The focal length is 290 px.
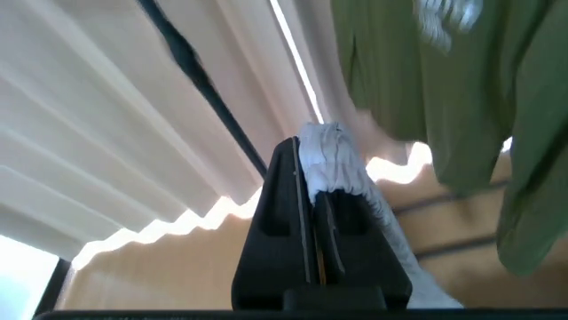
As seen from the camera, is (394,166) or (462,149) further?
(394,166)

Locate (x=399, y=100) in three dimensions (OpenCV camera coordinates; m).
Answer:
(0.239, -0.118, 0.562)

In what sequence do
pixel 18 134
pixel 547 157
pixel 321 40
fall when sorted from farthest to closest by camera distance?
pixel 18 134 → pixel 321 40 → pixel 547 157

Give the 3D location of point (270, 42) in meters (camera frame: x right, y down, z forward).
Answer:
(-0.017, -0.277, 0.678)

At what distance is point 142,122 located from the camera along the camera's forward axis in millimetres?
891

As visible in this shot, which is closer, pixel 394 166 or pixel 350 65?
pixel 350 65

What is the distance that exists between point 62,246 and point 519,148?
1.628 meters

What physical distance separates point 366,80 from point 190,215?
995 millimetres

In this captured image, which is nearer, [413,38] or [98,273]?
[413,38]

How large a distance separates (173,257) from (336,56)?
1.079 meters

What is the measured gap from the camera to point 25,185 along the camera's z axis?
3.408 ft

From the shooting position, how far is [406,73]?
0.504m

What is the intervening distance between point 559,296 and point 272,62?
37.01 inches

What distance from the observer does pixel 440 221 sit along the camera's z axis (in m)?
0.939

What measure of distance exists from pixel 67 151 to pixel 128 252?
0.659 m

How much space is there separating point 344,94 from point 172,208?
865mm

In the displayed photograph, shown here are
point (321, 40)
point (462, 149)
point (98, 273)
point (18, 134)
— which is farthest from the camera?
point (98, 273)

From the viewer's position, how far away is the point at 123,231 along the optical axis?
1364 millimetres

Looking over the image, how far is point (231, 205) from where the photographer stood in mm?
1252

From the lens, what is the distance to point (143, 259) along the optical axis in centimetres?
134.2

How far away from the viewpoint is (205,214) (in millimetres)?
1274

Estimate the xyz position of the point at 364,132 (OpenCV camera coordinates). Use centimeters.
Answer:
(28.0, -9.2, 93.4)

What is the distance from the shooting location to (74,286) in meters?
1.408
